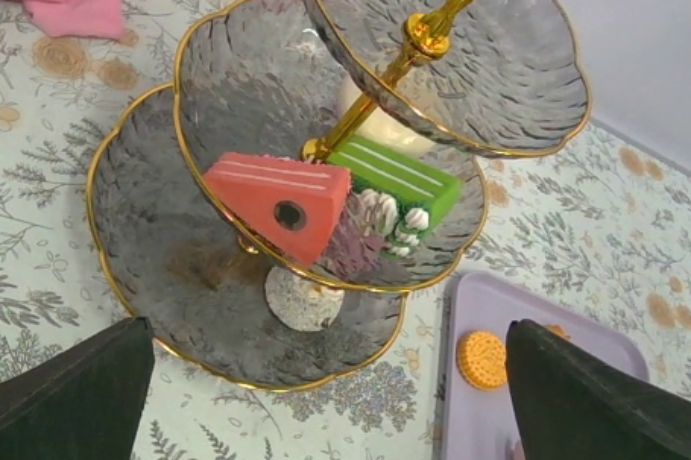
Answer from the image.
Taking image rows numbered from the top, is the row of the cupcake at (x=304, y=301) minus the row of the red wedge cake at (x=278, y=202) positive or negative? Positive.
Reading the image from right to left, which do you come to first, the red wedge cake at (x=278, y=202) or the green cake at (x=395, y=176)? The green cake.
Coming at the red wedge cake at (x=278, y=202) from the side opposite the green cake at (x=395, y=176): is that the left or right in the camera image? Left.
